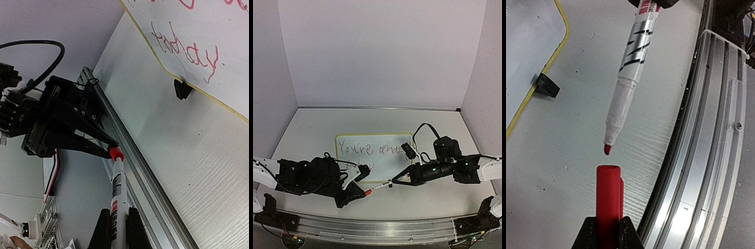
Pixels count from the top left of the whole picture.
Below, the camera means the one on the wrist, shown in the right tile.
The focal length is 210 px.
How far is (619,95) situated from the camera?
0.088 metres

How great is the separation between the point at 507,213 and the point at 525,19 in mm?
194

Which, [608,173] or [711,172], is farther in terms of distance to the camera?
[711,172]

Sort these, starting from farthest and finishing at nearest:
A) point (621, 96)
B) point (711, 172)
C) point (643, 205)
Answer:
point (711, 172) > point (643, 205) > point (621, 96)

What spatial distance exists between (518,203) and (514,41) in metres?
0.159

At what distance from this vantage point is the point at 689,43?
33.2 centimetres

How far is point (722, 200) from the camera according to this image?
8.93 inches

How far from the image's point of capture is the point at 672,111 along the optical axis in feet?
0.885

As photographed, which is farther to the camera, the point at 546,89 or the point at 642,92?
the point at 642,92

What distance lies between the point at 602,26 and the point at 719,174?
26.4cm

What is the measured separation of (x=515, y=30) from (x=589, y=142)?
138 millimetres

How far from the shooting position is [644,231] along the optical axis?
0.201 metres

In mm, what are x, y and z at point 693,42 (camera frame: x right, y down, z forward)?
(112, -140, 339)

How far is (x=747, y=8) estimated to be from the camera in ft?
1.108

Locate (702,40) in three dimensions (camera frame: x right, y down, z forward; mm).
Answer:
(128, -145, 339)

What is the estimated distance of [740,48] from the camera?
35.4 centimetres

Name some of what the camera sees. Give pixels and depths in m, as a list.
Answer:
- red cap (610, 198): 0.092 m
- marker (630, 76): 0.089 m

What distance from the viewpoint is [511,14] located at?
6.01 inches
